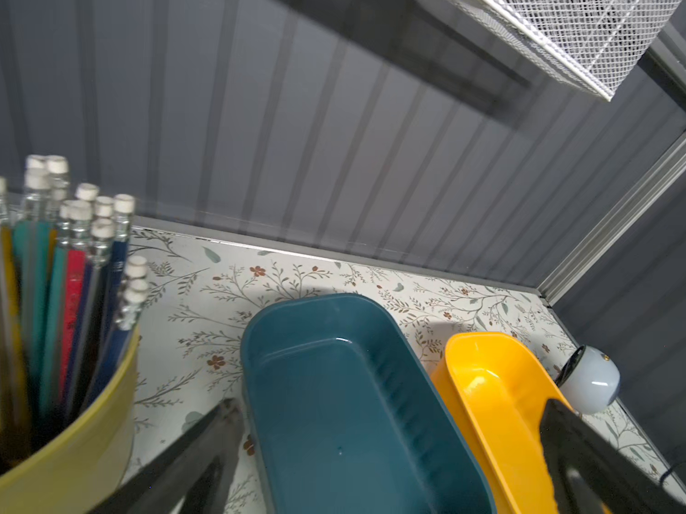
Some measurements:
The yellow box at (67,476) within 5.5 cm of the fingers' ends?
no
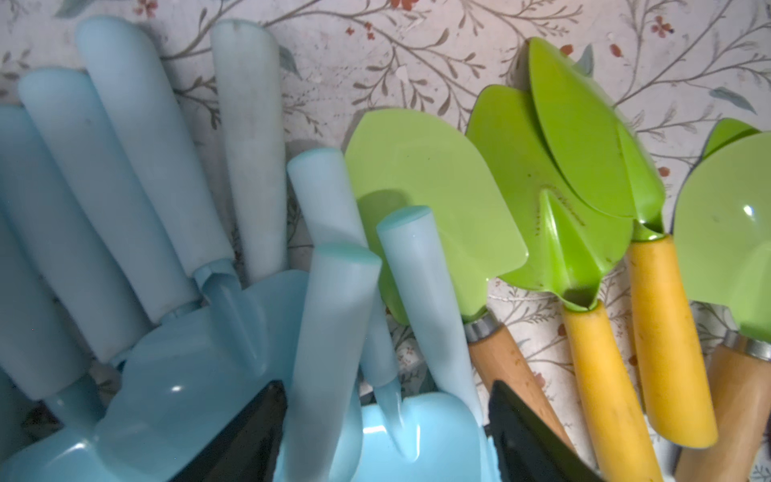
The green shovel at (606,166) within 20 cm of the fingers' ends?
yes
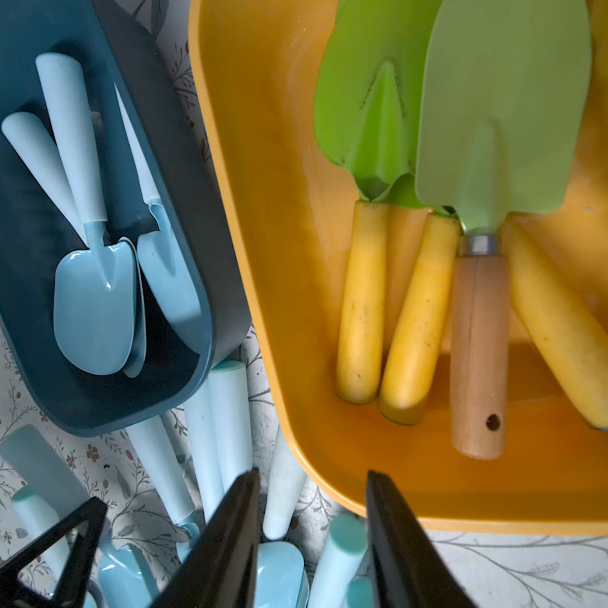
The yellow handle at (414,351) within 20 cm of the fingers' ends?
yes
